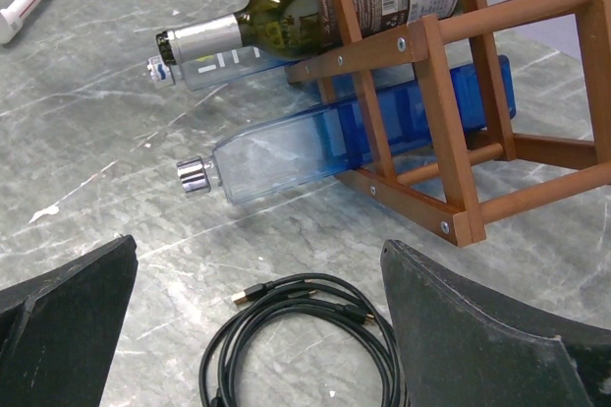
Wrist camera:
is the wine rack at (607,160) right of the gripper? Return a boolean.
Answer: true
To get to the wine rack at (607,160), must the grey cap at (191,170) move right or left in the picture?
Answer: right
